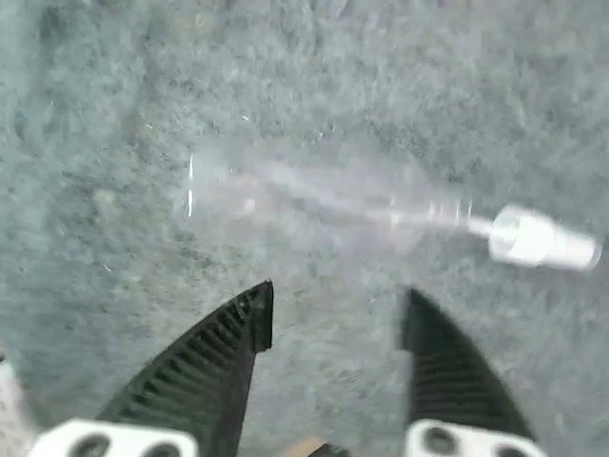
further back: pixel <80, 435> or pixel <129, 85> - pixel <129, 85>
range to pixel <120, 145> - 21 centimetres
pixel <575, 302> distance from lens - 21 centimetres
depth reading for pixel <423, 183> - 20 centimetres
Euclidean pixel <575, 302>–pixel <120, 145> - 23 centimetres
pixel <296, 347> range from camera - 22 centimetres
